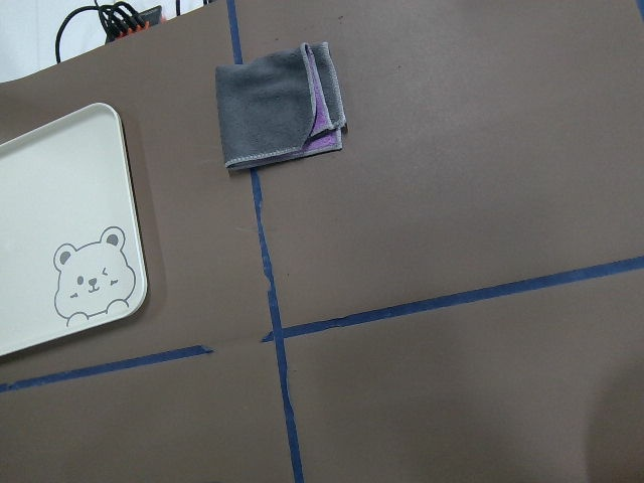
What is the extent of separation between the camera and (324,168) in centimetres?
48.4

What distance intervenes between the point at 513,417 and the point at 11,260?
0.59 metres

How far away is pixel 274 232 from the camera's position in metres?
0.49

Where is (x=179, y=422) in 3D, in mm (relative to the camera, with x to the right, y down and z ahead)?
(-149, 189, 482)

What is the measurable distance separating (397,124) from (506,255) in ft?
0.55

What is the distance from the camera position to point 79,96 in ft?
1.94

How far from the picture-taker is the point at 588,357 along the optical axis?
390 mm

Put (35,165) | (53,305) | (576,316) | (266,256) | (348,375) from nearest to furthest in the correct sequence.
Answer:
(576,316)
(348,375)
(266,256)
(53,305)
(35,165)

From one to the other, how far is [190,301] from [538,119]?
1.290 feet

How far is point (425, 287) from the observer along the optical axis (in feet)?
1.43

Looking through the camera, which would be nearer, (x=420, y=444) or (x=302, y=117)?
(x=420, y=444)

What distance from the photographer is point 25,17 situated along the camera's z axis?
2.603ft

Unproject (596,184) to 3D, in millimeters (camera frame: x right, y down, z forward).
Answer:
(241, -49, 411)

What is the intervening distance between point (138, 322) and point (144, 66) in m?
0.31

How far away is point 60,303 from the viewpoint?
1.791 ft

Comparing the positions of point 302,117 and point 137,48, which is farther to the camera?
point 137,48

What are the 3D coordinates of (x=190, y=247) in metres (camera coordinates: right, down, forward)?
(-0.146, 0.008, 0.512)

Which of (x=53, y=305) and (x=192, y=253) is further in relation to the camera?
(x=53, y=305)

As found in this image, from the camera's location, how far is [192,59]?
0.55m

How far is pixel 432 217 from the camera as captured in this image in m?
0.45

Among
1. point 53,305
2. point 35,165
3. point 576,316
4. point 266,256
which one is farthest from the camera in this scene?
point 35,165

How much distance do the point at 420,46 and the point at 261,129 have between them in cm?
18.5

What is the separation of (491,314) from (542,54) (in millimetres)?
251
